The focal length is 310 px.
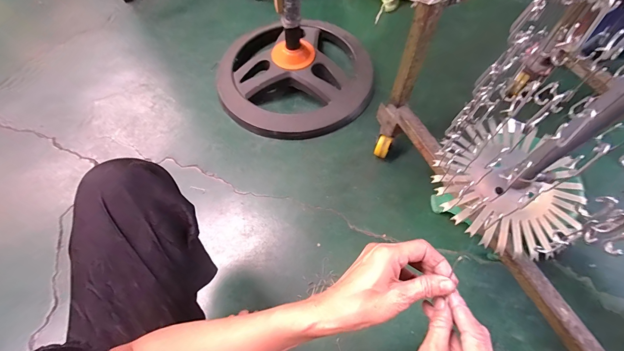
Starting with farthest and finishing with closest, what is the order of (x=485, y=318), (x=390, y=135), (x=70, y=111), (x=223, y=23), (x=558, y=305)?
(x=223, y=23), (x=70, y=111), (x=390, y=135), (x=485, y=318), (x=558, y=305)

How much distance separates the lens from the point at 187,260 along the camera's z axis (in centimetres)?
40.2

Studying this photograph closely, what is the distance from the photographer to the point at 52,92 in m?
0.945

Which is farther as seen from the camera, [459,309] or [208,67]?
[208,67]

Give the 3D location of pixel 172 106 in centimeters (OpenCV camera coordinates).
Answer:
(-41.3, -20.5, 91.6)

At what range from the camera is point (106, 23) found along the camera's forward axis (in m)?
1.086

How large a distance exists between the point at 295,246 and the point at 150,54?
2.671 feet

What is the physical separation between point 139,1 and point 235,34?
18.29 inches

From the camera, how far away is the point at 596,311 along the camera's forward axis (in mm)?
627

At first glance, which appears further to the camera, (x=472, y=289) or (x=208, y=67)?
(x=208, y=67)

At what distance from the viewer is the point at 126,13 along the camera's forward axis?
1.141m

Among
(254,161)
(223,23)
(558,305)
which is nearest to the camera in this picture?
(558,305)

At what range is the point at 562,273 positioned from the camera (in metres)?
0.683

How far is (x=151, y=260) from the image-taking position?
36.9 cm

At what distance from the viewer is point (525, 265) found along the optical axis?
51.6 centimetres

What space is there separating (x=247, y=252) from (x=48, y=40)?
104.0 cm

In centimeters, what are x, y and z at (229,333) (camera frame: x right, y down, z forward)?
(-7.8, 15.0, 29.3)

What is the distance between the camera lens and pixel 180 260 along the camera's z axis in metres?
0.391

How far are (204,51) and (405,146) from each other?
737mm

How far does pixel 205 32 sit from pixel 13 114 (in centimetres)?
63.8

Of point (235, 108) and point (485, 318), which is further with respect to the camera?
point (235, 108)

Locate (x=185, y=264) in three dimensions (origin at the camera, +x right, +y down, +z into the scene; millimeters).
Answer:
(-164, 115, 399)

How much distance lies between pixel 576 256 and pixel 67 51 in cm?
153.9
